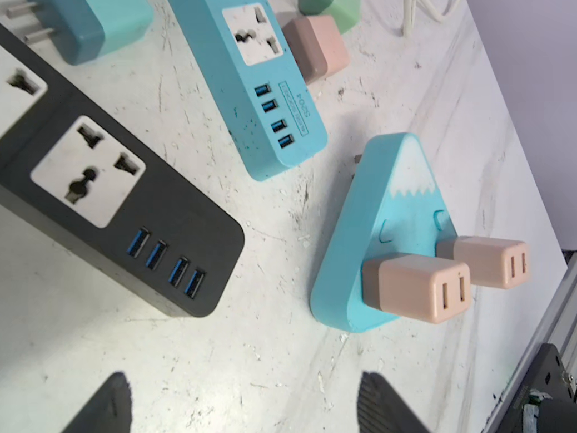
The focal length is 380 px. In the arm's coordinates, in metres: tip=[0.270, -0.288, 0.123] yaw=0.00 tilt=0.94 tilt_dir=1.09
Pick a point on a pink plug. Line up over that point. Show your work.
Pink plug: at (413, 288)
Going straight down, the gripper lands at: (128, 363)
Gap right in the picture ≈ 0.127 m
Gap up in the picture ≈ 0.031 m
Picture right, in the arm's axes = (cos(yaw), sin(yaw)) = (cos(0.00), sin(0.00)) = (1.000, 0.000)
Picture up, in the arm's axes = (-sin(yaw), cos(yaw)) = (0.000, 1.000)
Move = gap right × picture right + gap up × picture up = 0.127 × (1.000, 0.000) + 0.031 × (0.000, 1.000) = (0.127, 0.031) m
New position = tip + move = (0.270, -0.288) + (0.127, 0.031) = (0.397, -0.257) m
Length of the move = √(0.127² + 0.031²) = 0.131 m
Lined up to begin with (within 0.02 m)? 0.131 ≥ 0.02, so no
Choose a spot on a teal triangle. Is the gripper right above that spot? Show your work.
Teal triangle: at (378, 210)
Going straight down, the gripper lands at: (128, 363)
Gap right in the picture ≈ 0.138 m
Gap up in the picture ≈ 0.078 m
Picture right, in the arm's axes = (cos(yaw), sin(yaw)) = (cos(0.00), sin(0.00)) = (1.000, 0.000)
Picture up, in the arm's axes = (-sin(yaw), cos(yaw)) = (0.000, 1.000)
Move = gap right × picture right + gap up × picture up = 0.138 × (1.000, 0.000) + 0.078 × (0.000, 1.000) = (0.138, 0.078) m
New position = tip + move = (0.270, -0.288) + (0.138, 0.078) = (0.408, -0.210) m
Length of the move = √(0.138² + 0.078²) = 0.159 m
Lined up (within 0.02 m)? 0.159 ≥ 0.02, so no
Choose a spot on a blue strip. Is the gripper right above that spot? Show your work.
Blue strip: at (233, 43)
Going straight down, the gripper lands at: (128, 363)
Gap right in the picture ≈ 0.034 m
Gap up in the picture ≈ 0.157 m
Picture right, in the arm's axes = (cos(yaw), sin(yaw)) = (cos(0.00), sin(0.00)) = (1.000, 0.000)
Picture up, in the arm's axes = (-sin(yaw), cos(yaw)) = (0.000, 1.000)
Move = gap right × picture right + gap up × picture up = 0.034 × (1.000, 0.000) + 0.157 × (0.000, 1.000) = (0.034, 0.157) m
New position = tip + move = (0.270, -0.288) + (0.034, 0.157) = (0.304, -0.131) m
Length of the move = √(0.034² + 0.157²) = 0.161 m
Lined up (within 0.02 m)? 0.161 ≥ 0.02, so no
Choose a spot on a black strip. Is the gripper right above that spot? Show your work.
Black strip: at (38, 153)
Going straight down, the gripper lands at: (128, 363)
Gap right in the picture ≈ -0.052 m
Gap up in the picture ≈ 0.075 m
Picture right, in the arm's axes = (cos(yaw), sin(yaw)) = (cos(0.00), sin(0.00)) = (1.000, 0.000)
Picture up, in the arm's axes = (-sin(yaw), cos(yaw)) = (0.000, 1.000)
Move = gap right × picture right + gap up × picture up = -0.052 × (1.000, 0.000) + 0.075 × (0.000, 1.000) = (-0.052, 0.075) m
New position = tip + move = (0.270, -0.288) + (-0.052, 0.075) = (0.218, -0.213) m
Length of the move = √((-0.052)² + 0.075²) = 0.091 m
Lined up (within 0.02 m)? 0.091 ≥ 0.02, so no
